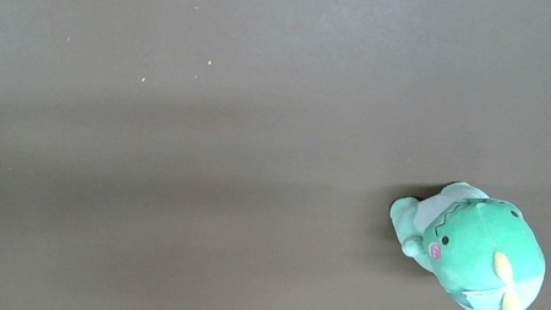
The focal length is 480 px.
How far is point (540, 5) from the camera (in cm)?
53.2
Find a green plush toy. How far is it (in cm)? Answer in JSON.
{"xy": [475, 255], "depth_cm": 41.9}
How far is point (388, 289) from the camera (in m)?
0.62
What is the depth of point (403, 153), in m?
0.57
